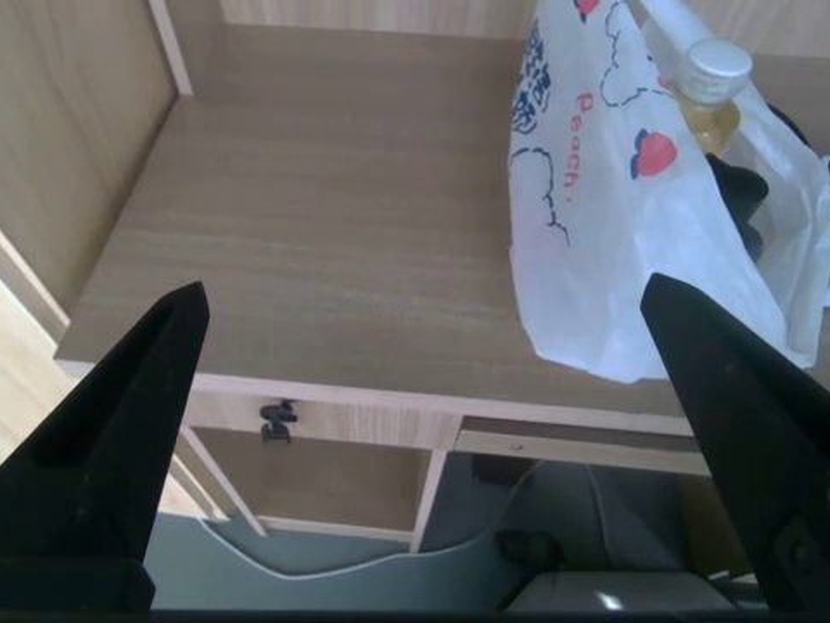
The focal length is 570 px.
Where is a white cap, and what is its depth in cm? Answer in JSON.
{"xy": [718, 63], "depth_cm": 33.4}
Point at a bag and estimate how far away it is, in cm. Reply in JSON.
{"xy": [621, 217], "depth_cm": 33.9}
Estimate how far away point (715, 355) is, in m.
0.103
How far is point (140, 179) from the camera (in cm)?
51.8
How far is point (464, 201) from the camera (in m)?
0.509
